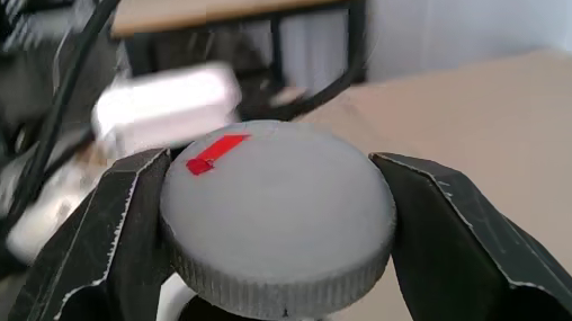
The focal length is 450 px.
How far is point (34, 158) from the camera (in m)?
0.22
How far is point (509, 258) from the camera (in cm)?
6.2
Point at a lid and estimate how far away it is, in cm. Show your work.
Location: (278, 215)
Edges: (162, 220), (395, 220)
Span in the image = 395 - 162 = 233 px
Real span: about 4.5 cm
Depth = focal length * real span / span in the image = 450 * 4.5 / 233 = 8.7 cm
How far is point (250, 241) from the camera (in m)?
0.08
